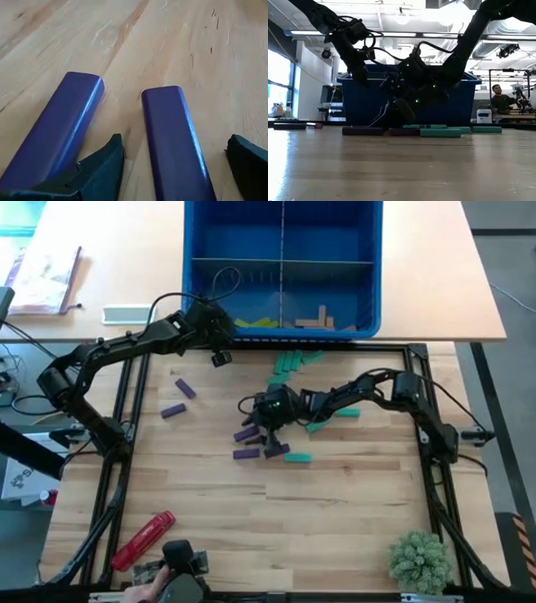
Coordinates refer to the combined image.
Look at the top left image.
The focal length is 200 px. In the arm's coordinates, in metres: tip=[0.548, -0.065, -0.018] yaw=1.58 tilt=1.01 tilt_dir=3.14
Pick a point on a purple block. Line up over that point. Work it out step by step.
Purple block: at (175, 151)
Spot straight below the gripper: (180, 148)
Error right in the picture ~ -0.004 m
Error up in the picture ~ -0.008 m
Picture right, in the arm's axes = (cos(yaw), sin(yaw)) = (cos(1.58), sin(1.58)) = (-0.009, 1.000)
Picture up, in the arm's axes = (-sin(yaw), cos(yaw)) = (-1.000, -0.009)
Move = error right * picture right + error up * picture up = -0.004 * (-0.009, 1.000) + (-0.008) * (-1.000, -0.009) = (0.008, -0.004) m
New position = tip + move = (0.548, -0.065) + (0.008, -0.004) = (0.556, -0.069) m
Distance to move = sqrt(0.008**2 + (-0.004)**2) = 0.009 m
Lined up already (within 0.02 m)? 0.009 < 0.02, so yes
